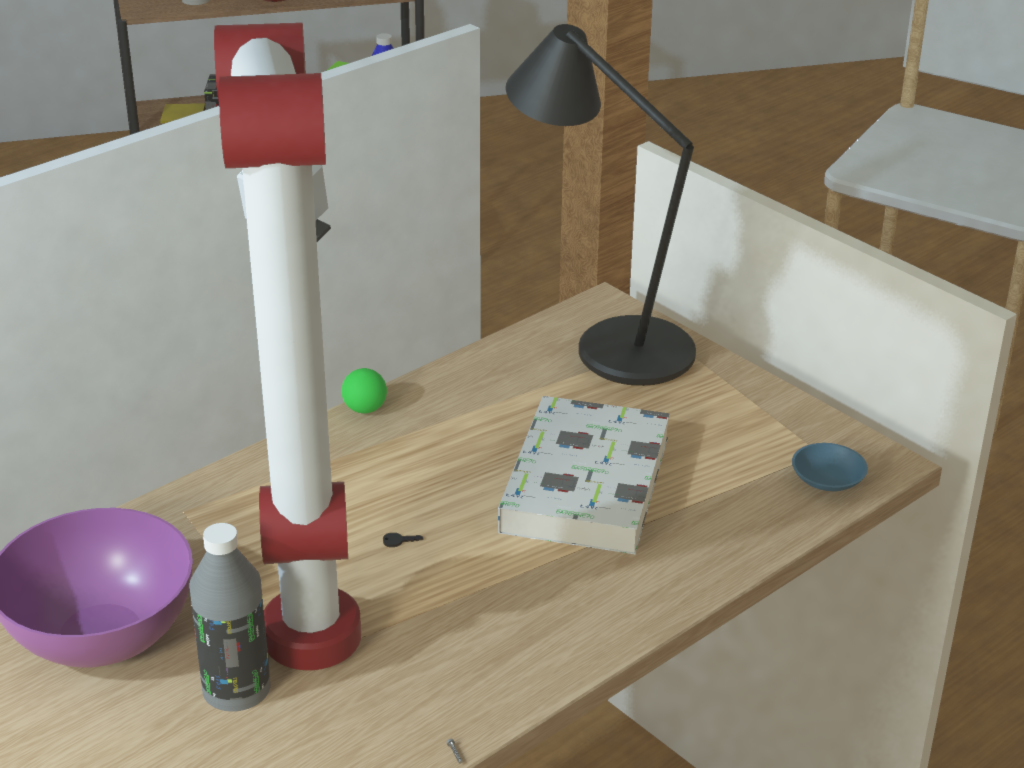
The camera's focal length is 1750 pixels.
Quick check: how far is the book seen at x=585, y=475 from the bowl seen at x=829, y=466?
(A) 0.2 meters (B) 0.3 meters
B
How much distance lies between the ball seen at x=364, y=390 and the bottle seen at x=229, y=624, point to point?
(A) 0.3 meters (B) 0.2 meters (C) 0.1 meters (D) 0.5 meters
D
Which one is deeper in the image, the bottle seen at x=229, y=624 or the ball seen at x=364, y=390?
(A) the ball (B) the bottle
A
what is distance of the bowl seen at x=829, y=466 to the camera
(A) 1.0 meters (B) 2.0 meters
B
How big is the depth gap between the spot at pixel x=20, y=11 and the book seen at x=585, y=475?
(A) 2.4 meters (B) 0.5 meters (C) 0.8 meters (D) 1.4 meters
A
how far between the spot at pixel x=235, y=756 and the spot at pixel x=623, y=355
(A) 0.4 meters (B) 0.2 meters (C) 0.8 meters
C
